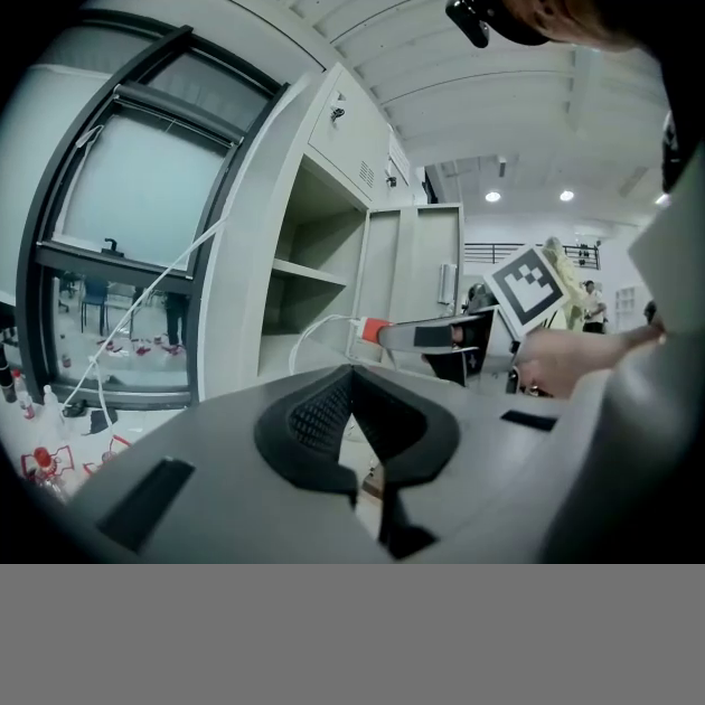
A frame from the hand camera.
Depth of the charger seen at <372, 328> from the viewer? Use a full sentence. From the lens, the charger seen at <372, 328> is about 0.201 m away.
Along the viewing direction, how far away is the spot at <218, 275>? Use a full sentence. Relative to the camera, the spot at <218, 275> sits at a depth of 0.400 m.
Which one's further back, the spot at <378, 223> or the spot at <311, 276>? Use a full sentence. Of the spot at <378, 223> and the spot at <311, 276>, the more remote from the camera is the spot at <378, 223>.
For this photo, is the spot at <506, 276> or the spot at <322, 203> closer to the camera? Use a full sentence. Of the spot at <506, 276> and the spot at <322, 203>, the lower depth value goes to the spot at <506, 276>.
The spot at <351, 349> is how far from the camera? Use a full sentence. The distance between the lens and the spot at <351, 349> is 0.439 m.
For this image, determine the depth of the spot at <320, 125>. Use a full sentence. Looking through the camera, the spot at <320, 125> is about 0.304 m away.
